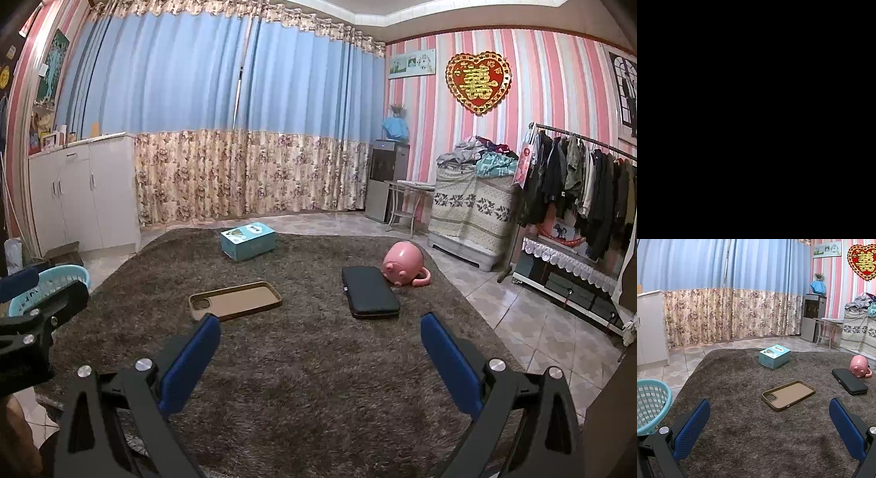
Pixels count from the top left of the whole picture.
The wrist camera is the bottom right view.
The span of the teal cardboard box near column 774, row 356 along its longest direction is 126 mm.
